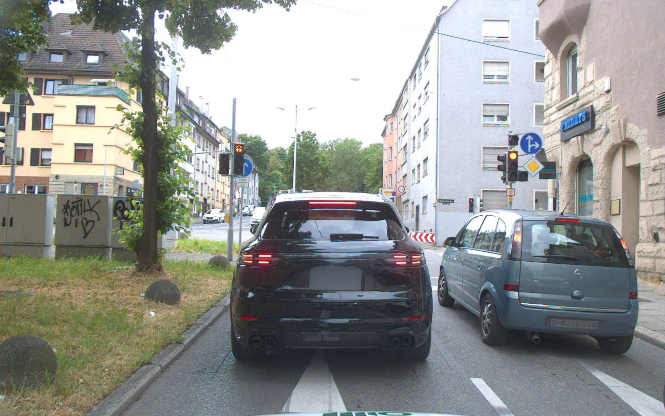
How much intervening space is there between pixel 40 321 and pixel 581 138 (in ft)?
45.7

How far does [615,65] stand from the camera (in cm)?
1379

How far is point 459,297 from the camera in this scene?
844 cm

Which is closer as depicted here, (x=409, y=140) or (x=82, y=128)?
(x=82, y=128)

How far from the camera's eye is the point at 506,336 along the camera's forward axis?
253 inches

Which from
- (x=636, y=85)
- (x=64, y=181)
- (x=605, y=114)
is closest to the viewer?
(x=636, y=85)

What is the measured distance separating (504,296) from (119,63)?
7.22 m

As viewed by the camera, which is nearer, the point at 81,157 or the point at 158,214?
the point at 158,214

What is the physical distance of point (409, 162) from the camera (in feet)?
165

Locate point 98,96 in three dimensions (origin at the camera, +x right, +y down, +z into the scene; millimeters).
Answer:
(-19929, -8573, 46590)

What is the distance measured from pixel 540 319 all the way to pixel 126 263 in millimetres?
7444

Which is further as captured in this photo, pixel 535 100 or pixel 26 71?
pixel 535 100

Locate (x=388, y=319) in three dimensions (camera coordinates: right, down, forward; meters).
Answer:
(0.44, 0.97, 4.94)

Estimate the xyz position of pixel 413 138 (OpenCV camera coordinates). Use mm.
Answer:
(6627, -5552, 49383)

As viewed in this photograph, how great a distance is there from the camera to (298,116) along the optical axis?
47060mm

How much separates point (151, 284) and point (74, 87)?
4317 cm

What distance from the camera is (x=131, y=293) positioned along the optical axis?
808cm

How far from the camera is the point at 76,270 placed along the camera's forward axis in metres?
9.64

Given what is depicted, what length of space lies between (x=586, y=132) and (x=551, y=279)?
10.4 metres

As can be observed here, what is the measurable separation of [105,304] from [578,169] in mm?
13695

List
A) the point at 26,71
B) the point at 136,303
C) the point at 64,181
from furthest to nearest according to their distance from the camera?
the point at 64,181
the point at 26,71
the point at 136,303

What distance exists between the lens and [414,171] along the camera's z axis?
49097mm

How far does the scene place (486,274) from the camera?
6.94 metres
